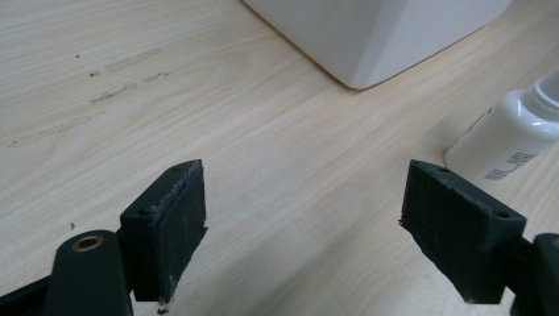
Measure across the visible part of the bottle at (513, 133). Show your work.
Physical span ≈ 3.0 cm
Edge pixels: (494, 107), (532, 158)
Apparent span = √((532 - 494)² + (158 - 107)²) = 64 px
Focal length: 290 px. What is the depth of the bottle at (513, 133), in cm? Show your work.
Depth = focal length × physical span / apparent span = 290 × 3.0 / 64 = 13.6 cm
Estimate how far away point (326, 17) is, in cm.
17.9
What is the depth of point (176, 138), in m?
0.166
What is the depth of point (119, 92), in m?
0.181
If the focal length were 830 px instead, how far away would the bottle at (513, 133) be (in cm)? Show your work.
Depth = focal length × physical span / apparent span = 830 × 3.0 / 64 = 38.9 cm
